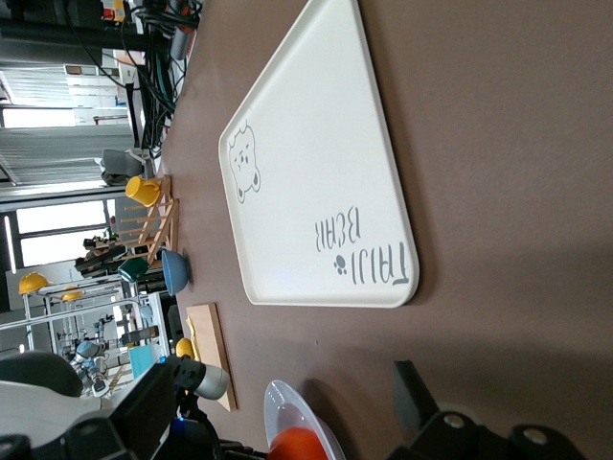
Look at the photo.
* **the tray seen at (318, 208) horizontal offset from tool tip:** 0.9 in to the right.
* **Image vertical correction to aim the jaws at the orange seen at (294, 443):** Down.
* **the plate seen at (288, 411) fingertip range:** 13.8 in.
* **the orange seen at (294, 443) axial distance ahead of gripper:** 9.5 in.
* **fingertips to the tray seen at (318, 208) along approach axis:** 8.6 in.
